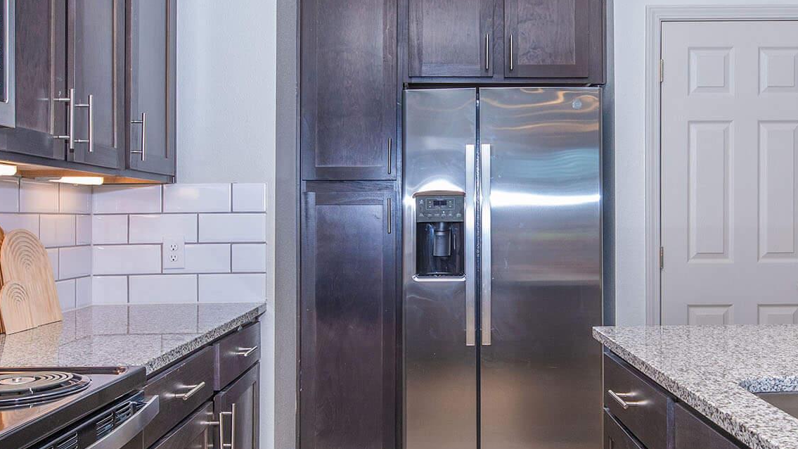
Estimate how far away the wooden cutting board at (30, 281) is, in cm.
215.8
